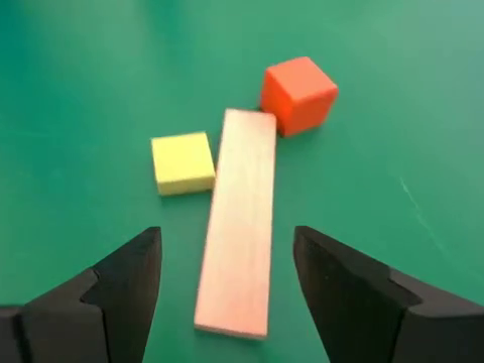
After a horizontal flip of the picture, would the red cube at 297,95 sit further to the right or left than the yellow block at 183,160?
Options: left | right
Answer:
left
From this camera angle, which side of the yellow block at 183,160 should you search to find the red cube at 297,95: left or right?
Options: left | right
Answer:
right
